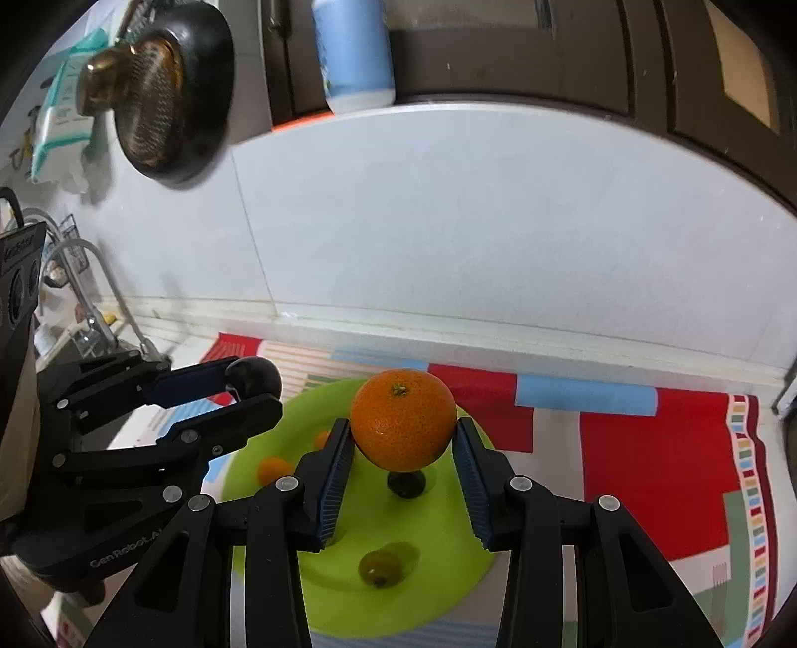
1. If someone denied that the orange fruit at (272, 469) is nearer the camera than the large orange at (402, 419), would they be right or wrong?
right
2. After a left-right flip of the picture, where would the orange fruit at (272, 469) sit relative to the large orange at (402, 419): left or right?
right
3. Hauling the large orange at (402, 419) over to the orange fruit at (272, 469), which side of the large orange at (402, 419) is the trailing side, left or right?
right
